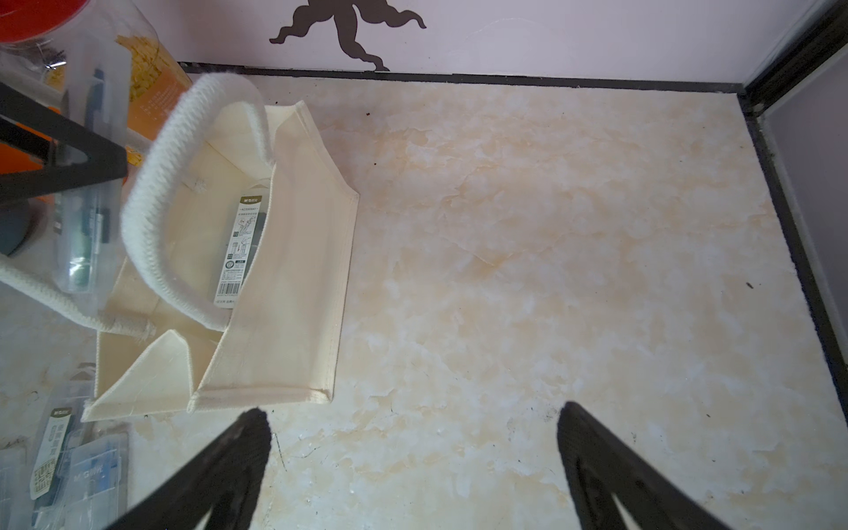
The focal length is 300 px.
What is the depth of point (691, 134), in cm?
40.4
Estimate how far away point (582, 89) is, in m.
0.444
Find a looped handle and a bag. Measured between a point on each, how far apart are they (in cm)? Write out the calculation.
Looped handle: pixel (216, 91), depth: about 12.2 cm
Bag: pixel (254, 354), depth: about 22.1 cm
Offset in the image plane: about 13.6 cm
Depth offset = 22.1 - 12.2 = 9.9 cm
Straight-line distance = sqrt(offset in the image plane^2 + depth offset^2) = sqrt(13.6^2 + 9.9^2) = 16.8 cm
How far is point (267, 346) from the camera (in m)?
0.233
